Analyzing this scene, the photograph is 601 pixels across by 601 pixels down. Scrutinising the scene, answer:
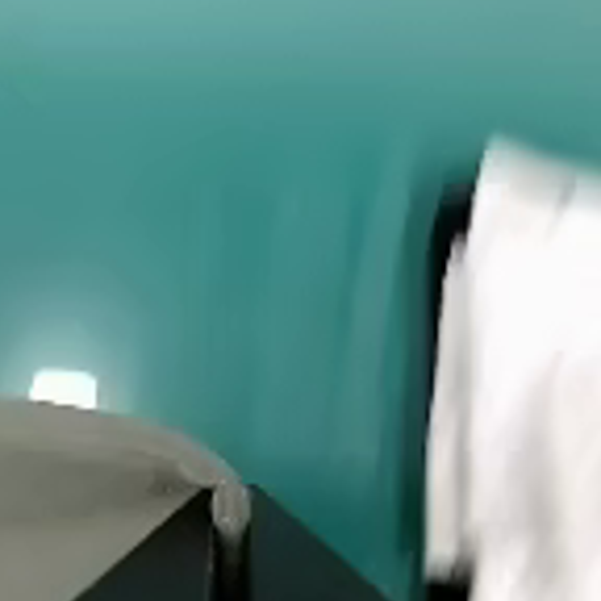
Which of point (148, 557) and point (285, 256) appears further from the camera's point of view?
point (285, 256)

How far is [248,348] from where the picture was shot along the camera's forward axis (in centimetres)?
52.0

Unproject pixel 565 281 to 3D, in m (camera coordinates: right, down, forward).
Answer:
(0.128, -0.008, 0.487)

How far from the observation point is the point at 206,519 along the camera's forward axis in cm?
14.8

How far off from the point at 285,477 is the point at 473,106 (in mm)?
226

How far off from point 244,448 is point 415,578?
11.1cm

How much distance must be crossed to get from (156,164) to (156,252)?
53 mm

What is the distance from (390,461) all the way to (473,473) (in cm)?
4.8

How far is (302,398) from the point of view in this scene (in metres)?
0.511

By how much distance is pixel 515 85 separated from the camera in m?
0.541

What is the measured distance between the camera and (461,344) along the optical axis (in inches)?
19.50

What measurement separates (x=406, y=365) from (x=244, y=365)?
0.086m

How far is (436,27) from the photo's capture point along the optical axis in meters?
0.561

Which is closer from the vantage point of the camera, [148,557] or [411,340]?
[148,557]

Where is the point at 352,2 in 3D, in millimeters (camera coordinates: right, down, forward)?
(29, -170, 570)

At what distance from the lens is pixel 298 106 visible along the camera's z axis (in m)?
0.555

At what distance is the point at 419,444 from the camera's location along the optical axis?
0.505m

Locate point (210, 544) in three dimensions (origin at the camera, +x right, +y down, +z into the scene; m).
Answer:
(-0.013, 0.036, 0.139)

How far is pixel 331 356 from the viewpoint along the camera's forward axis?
20.30 inches

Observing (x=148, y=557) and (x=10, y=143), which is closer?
(x=148, y=557)

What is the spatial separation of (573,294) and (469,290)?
4.9 cm
